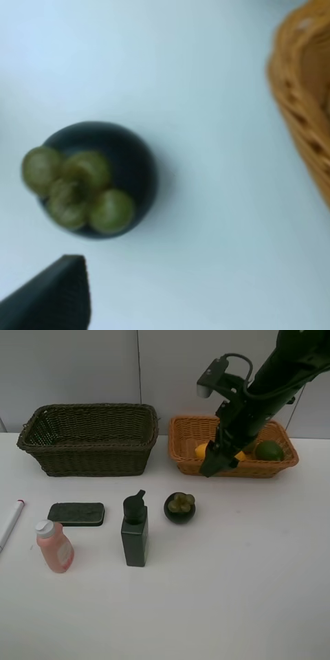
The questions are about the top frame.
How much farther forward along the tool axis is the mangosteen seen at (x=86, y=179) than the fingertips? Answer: Approximately 8.6 cm.
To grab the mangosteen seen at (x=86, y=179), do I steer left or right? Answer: Left, that's it.
